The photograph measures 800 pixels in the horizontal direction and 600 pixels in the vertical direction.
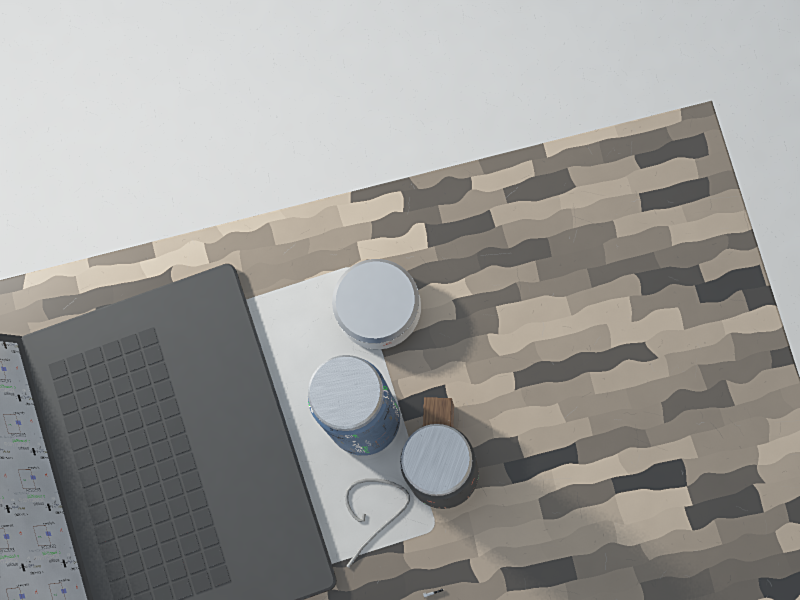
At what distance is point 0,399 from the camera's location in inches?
53.18

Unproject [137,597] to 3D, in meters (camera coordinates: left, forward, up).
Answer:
(0.249, 1.341, -0.282)

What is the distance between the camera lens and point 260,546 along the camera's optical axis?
52.88 inches

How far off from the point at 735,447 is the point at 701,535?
90 millimetres

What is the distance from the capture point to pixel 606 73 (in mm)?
2362

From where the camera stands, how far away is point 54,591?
1.303 metres

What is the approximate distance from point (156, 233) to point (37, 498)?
1.071 metres

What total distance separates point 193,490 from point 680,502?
464 millimetres

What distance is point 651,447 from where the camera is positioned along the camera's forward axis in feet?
4.413

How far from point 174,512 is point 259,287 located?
23.8 cm

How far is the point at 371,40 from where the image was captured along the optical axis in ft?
7.929

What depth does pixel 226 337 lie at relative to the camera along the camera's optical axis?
1.398 metres

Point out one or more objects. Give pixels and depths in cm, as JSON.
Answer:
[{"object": "jar", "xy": [439, 466], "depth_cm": 125.7}, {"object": "can", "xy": [376, 304], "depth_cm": 136.9}]

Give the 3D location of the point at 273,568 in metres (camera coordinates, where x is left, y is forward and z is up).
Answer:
(0.120, 1.337, -0.254)

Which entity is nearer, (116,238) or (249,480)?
(249,480)

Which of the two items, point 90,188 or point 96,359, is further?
point 90,188

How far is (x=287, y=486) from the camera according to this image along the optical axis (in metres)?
1.355
